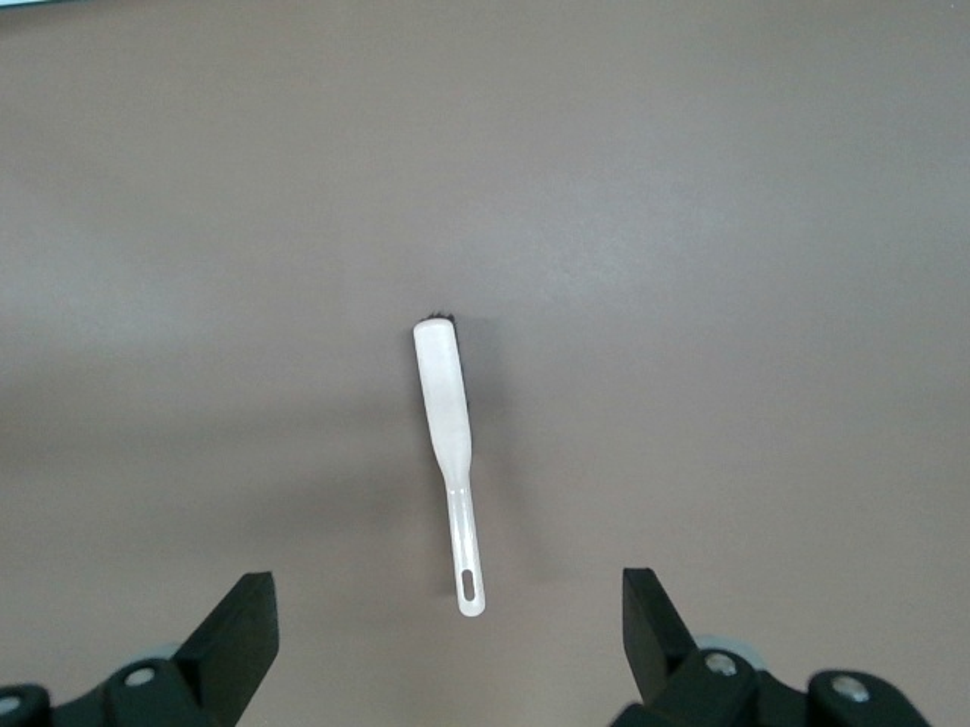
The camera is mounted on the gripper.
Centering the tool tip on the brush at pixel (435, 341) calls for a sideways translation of 34 mm to the left.
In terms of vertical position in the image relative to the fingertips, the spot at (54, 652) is further down.
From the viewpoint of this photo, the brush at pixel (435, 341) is 541 mm away.
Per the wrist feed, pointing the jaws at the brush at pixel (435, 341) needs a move up.
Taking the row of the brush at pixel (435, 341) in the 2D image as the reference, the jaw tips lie below it.
